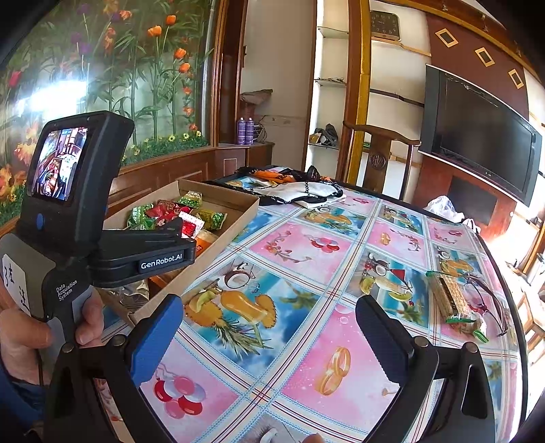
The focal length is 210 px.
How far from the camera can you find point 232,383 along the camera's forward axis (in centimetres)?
14.0

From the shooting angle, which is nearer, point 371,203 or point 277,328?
point 277,328

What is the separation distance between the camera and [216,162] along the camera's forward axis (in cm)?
143.6

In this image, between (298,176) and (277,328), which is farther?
(298,176)

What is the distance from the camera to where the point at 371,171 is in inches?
39.99

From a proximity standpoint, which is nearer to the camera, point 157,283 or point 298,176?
point 157,283

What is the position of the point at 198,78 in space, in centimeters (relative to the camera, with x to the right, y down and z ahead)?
(-48.6, -107.9, 108.1)

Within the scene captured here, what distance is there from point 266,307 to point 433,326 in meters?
0.216

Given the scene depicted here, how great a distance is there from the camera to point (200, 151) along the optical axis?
126.0 cm

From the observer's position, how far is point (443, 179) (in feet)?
3.658

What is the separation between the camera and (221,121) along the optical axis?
151.9 cm

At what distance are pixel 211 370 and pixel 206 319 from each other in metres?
0.058

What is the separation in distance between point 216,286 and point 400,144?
162.4 centimetres

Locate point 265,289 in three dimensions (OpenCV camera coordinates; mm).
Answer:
(-5, 64, 241)

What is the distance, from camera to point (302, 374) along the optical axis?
0.151 metres

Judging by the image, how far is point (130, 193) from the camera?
0.929 m

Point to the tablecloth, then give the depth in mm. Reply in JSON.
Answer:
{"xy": [306, 245], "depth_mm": 327}

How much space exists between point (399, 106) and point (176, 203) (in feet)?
5.212

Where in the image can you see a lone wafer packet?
[451, 300]
